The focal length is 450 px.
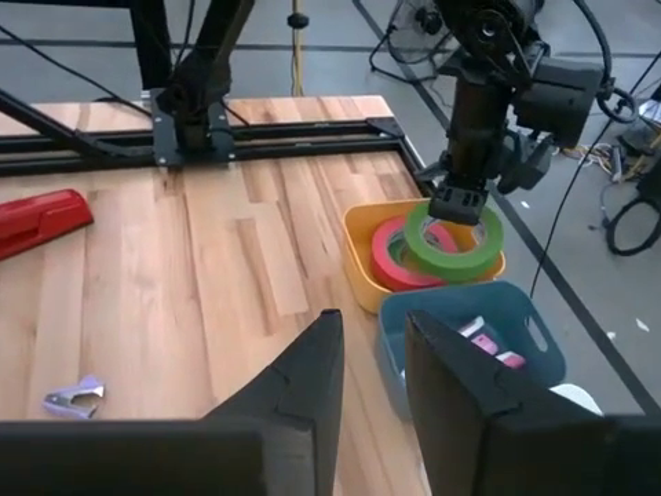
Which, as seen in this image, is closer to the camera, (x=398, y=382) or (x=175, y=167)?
(x=398, y=382)

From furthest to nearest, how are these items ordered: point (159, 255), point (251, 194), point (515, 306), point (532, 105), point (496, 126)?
point (251, 194) > point (159, 255) > point (515, 306) > point (496, 126) > point (532, 105)

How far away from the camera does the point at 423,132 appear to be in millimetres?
2443

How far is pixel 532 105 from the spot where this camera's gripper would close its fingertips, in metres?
0.39

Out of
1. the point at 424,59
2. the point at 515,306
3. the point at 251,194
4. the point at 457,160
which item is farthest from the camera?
the point at 424,59

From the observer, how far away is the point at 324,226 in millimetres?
690

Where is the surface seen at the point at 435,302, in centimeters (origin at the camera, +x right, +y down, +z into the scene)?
(13.2, 6.8, 55.5)

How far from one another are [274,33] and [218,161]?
8.403 ft

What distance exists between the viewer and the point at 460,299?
22.27 inches

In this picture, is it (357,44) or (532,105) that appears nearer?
(532,105)

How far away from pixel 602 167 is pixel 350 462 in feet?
8.52

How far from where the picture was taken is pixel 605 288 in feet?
6.15

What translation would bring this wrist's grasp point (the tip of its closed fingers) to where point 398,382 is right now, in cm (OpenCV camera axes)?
(6.3, 12.7, 37.6)

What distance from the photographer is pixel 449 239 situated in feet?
2.04

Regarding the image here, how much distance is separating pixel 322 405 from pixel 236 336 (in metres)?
0.51

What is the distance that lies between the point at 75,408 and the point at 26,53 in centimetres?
260.4

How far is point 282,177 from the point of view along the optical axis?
2.455 ft

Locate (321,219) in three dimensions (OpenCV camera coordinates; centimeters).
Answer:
(-1.4, -4.4, 69.8)

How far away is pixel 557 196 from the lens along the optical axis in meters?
2.24

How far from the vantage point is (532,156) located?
48.4cm

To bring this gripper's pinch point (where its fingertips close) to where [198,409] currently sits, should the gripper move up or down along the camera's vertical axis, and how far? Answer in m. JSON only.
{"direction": "down", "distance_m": 0.157}

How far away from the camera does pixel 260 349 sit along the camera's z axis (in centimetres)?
54.3

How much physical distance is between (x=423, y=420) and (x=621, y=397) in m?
1.83

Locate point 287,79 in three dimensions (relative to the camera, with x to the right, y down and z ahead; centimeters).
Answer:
(-25.1, -98.0, 260.1)

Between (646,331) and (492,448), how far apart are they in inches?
83.60

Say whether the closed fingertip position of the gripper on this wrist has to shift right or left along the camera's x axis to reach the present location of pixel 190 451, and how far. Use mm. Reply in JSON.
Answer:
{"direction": "left", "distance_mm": 23}
